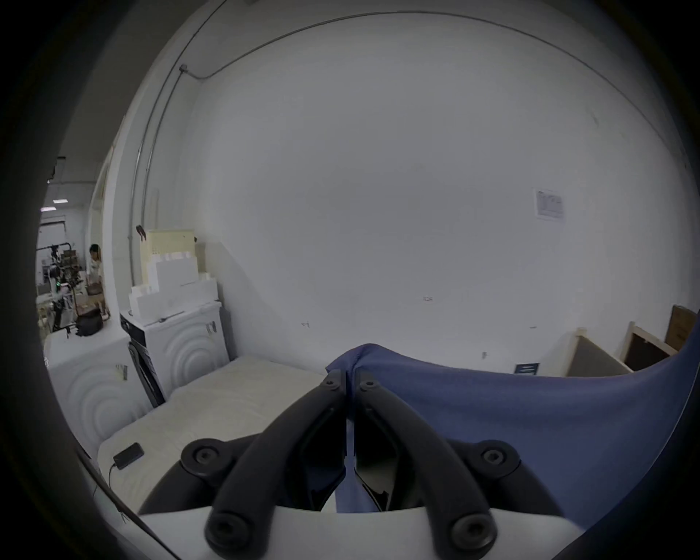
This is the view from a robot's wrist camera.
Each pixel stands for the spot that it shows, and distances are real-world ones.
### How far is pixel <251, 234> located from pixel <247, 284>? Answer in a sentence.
Pixel <251, 234> and pixel <247, 284> sit about 30.9 centimeters from each other.

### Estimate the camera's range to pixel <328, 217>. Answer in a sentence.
The distance from the camera to pixel <328, 217> comes out to 96.8 centimeters.

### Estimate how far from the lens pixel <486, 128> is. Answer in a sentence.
The camera sees pixel <486, 128> at a depth of 67.6 centimeters.

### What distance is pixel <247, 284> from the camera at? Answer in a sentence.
Seen from the camera, pixel <247, 284> lies at a depth of 117.4 centimeters.

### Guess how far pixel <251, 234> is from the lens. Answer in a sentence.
The depth of pixel <251, 234> is 111.1 centimeters.

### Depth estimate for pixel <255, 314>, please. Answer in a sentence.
The camera is separated from pixel <255, 314> by 119.3 centimeters.

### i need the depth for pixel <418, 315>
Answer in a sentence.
The camera sees pixel <418, 315> at a depth of 92.4 centimeters.

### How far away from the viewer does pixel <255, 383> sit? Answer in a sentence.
Along the camera's viewing axis, pixel <255, 383> is 89.8 centimeters out.

